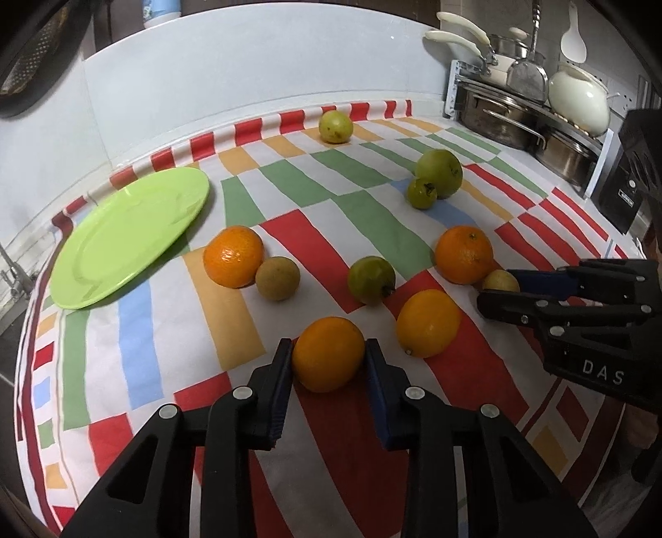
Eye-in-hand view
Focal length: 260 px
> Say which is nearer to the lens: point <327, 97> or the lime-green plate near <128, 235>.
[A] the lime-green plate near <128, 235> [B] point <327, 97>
A
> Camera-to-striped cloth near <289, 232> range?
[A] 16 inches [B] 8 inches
B
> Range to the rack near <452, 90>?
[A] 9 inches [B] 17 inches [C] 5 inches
B
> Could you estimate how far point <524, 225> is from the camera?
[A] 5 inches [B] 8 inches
B
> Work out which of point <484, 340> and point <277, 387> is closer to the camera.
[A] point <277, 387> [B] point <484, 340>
A
